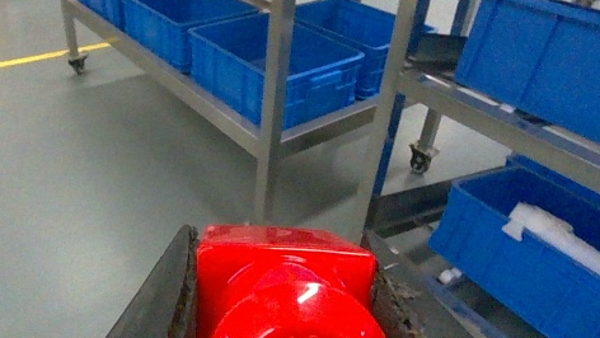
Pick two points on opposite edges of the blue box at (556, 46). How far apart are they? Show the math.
Real size: about 17.8 cm
Edges: (537, 116), (568, 4)
Size in pixels = sqrt((568 - 537)^2 + (116 - 4)^2) = 116 px
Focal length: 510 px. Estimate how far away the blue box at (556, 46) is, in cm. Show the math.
Depth = focal length * real size / size in pixels = 510 * 17.8 / 116 = 78.3 cm
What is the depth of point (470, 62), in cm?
91.6
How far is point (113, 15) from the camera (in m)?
1.98
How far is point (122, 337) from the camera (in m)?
0.07
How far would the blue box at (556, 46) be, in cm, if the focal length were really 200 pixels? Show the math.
Depth = focal length * real size / size in pixels = 200 * 17.8 / 116 = 30.7 cm
